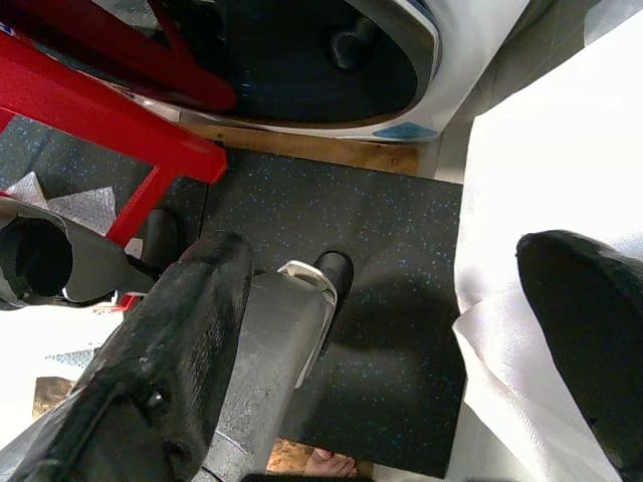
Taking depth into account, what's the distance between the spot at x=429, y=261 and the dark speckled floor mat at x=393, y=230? About 7 centimetres
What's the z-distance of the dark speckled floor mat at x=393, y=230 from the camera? About 65 centimetres
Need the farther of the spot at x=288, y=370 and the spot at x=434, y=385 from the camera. The spot at x=434, y=385
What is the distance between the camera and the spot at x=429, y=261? About 64 centimetres
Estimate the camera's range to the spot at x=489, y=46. About 34 centimetres
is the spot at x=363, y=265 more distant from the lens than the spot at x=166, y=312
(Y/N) Y
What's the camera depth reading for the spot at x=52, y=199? About 75 centimetres
